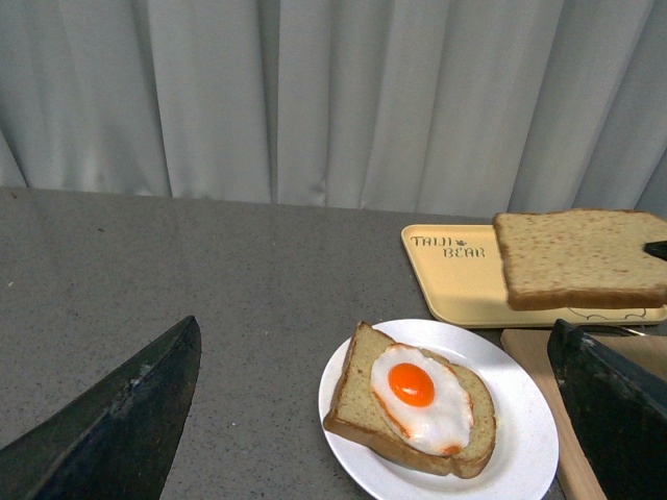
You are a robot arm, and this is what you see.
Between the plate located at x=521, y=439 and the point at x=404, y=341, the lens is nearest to the plate located at x=521, y=439.
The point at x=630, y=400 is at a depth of 74 mm.
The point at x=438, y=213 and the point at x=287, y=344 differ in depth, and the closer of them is the point at x=287, y=344.
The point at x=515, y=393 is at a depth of 387 mm.
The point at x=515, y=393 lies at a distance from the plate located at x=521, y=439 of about 46 mm.
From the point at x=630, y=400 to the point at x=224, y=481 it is 322 mm.
